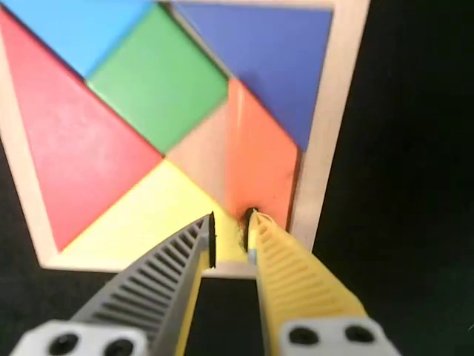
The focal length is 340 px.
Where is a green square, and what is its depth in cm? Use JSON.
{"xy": [161, 84], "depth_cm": 11.3}
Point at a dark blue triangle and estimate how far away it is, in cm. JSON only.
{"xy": [272, 47], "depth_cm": 10.7}
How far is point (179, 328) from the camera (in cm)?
8.8
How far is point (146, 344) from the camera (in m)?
0.07
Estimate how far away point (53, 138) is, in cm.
12.2
